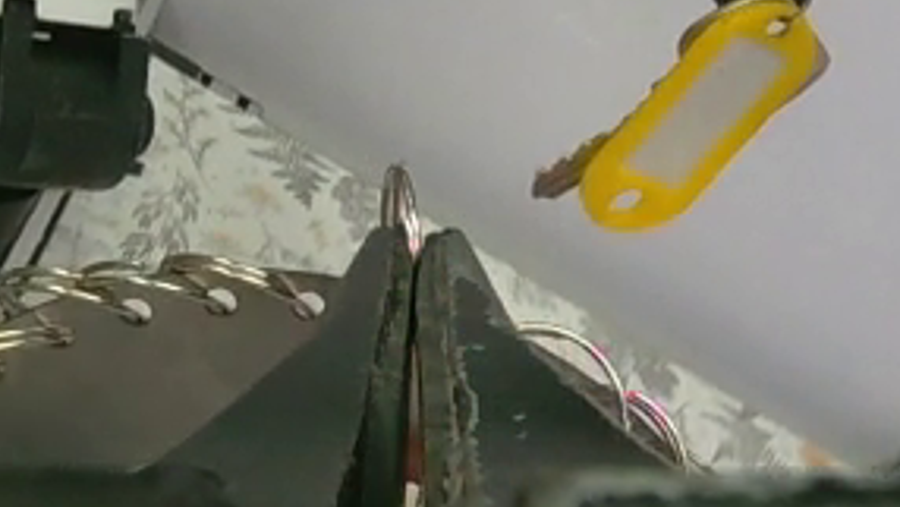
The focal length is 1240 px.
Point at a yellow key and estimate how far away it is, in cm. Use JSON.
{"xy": [700, 124], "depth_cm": 19.3}
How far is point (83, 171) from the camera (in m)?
0.509
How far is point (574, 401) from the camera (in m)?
0.093
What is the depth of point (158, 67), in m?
0.782
